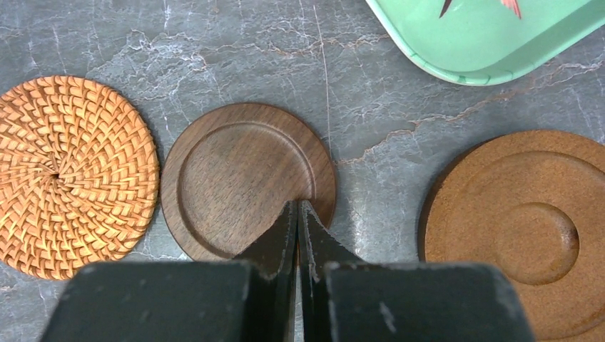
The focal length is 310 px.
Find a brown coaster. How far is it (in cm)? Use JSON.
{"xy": [248, 162], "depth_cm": 15.3}
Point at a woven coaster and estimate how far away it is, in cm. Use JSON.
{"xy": [78, 159], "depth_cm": 16.0}
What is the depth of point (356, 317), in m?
0.03
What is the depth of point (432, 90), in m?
0.16
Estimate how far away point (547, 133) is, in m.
0.14
